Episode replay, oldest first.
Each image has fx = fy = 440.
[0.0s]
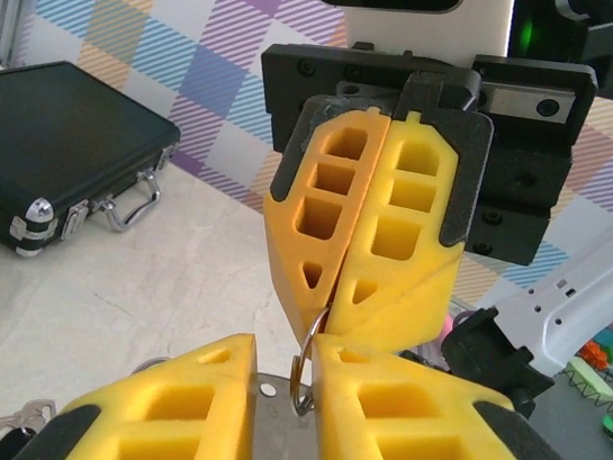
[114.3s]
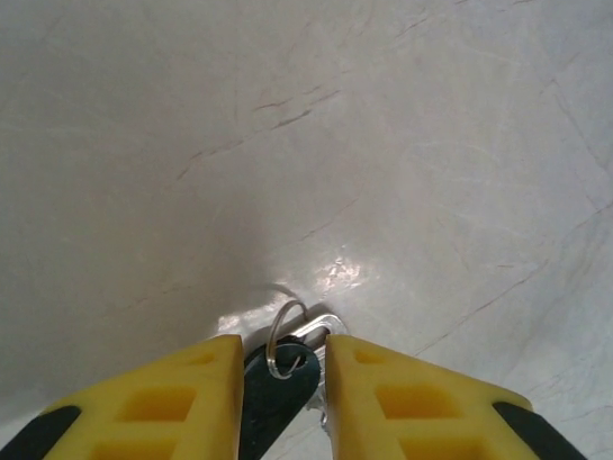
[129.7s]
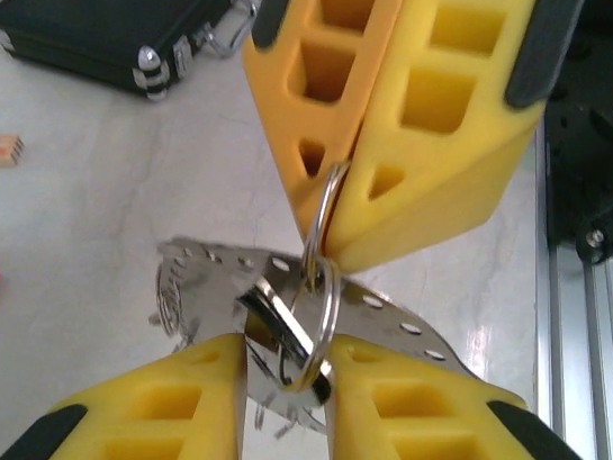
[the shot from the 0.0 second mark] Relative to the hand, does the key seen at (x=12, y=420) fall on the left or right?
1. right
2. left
2. left
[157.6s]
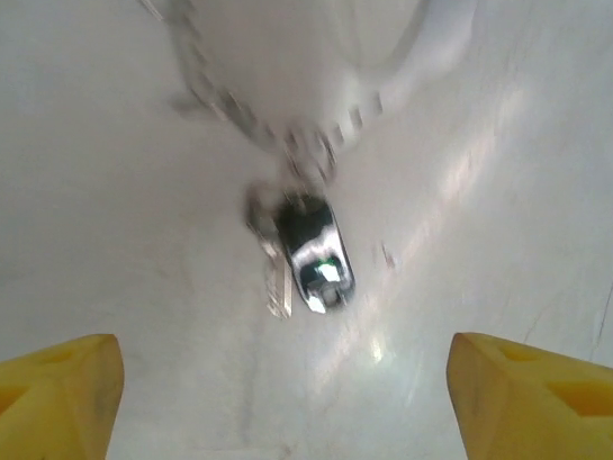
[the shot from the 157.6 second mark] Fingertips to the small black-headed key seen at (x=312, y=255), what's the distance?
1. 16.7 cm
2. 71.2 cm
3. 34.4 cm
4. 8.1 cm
4. 8.1 cm
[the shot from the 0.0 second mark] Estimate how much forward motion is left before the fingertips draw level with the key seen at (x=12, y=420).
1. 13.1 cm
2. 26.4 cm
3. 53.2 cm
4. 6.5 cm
1. 13.1 cm
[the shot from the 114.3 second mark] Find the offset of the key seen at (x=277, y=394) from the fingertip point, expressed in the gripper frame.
Left 0.2 cm; down 1.9 cm; forward 0.7 cm
